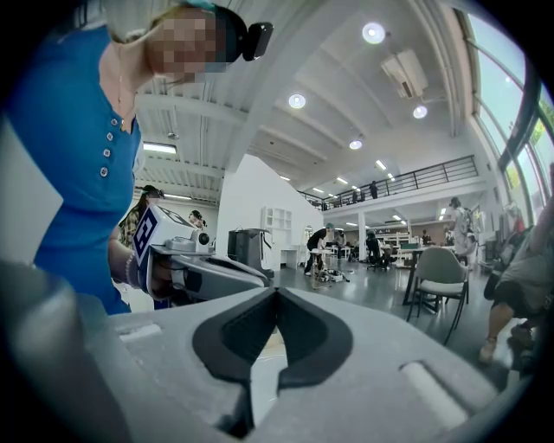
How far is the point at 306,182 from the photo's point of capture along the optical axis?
8.567 m

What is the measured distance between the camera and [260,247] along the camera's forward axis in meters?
2.530

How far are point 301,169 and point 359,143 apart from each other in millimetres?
4479

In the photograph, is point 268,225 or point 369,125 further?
point 369,125

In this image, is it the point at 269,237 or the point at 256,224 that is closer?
the point at 269,237

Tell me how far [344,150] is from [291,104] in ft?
15.228

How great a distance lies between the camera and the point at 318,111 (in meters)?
4.361

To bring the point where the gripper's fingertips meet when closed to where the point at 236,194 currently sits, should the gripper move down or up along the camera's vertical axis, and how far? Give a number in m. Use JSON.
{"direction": "up", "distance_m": 0.797}

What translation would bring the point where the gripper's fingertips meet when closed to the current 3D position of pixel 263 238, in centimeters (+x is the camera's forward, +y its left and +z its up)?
(248.6, 29.5, -26.2)

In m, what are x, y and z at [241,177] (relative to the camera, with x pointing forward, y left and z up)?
(3.505, 1.035, 1.269)

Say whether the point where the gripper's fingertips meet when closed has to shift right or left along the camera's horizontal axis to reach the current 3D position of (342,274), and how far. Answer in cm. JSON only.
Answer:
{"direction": "right", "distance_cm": 147.6}

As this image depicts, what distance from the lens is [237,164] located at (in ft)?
8.325

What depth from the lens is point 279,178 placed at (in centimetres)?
449.4

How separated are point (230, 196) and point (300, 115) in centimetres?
487.6

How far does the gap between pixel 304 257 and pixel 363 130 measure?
6348mm

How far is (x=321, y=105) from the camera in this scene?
4.053 metres

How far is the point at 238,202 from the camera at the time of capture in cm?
332.7

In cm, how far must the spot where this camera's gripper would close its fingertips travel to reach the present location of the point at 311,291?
230.6

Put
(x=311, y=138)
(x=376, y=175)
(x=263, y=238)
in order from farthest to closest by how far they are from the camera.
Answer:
(x=376, y=175) > (x=311, y=138) > (x=263, y=238)

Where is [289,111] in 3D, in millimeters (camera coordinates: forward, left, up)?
(4490, -457, 4680)

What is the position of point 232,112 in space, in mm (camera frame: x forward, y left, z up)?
(1430, 638, 1530)

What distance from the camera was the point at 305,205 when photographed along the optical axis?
503.6 cm

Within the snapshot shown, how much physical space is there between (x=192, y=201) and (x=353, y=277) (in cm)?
626.2

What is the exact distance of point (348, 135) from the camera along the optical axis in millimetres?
5324

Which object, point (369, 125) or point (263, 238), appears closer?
point (263, 238)

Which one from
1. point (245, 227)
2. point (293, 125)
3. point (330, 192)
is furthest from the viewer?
point (330, 192)

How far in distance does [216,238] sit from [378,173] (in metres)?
9.350
